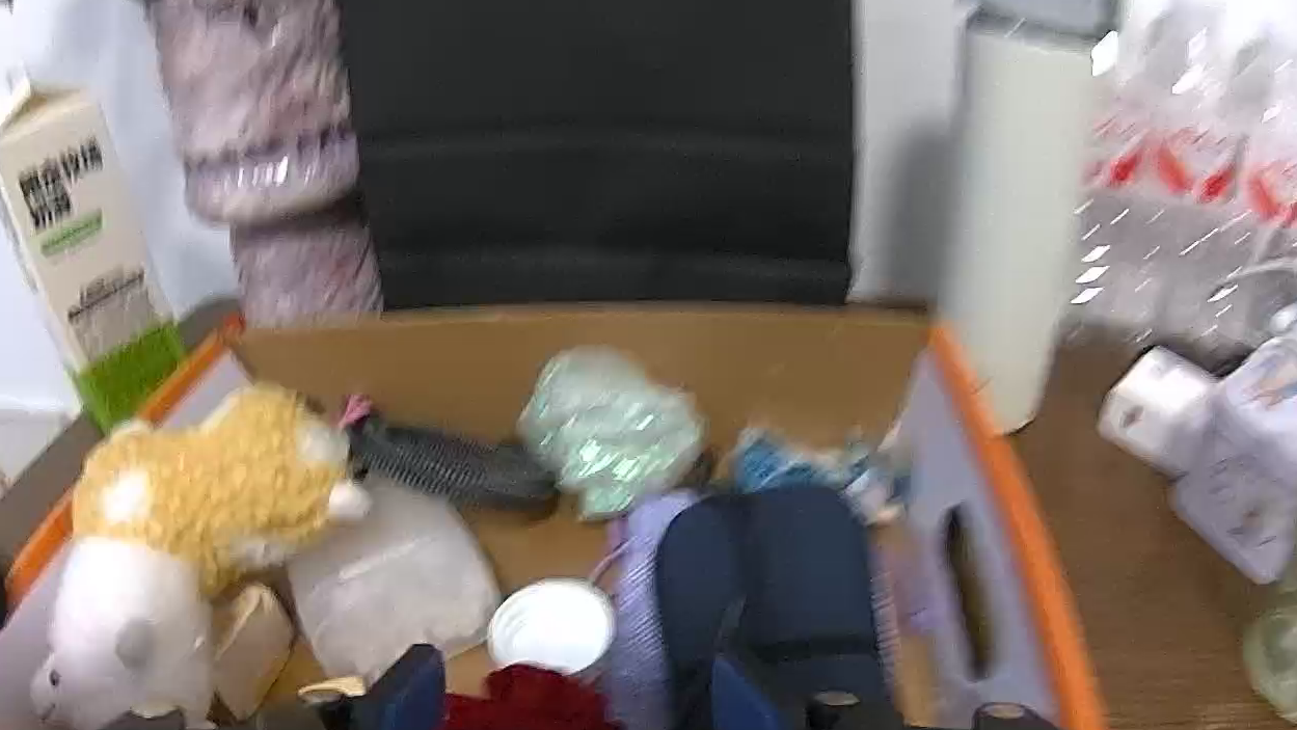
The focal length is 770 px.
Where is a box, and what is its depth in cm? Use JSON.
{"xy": [61, 191], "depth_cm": 33.0}
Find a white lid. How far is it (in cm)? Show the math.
Location: (558, 622)
Edges: (492, 616), (613, 631)
Apparent size = √((613 - 492)² + (631 - 616)²) = 122 px
Actual size ≈ 4.1 cm
Distance from the camera = focal length · actual size / apparent size = 770 · 4.1 / 122 = 25.9 cm
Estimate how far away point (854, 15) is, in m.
0.260
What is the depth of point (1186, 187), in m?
0.304
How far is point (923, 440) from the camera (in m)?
0.280
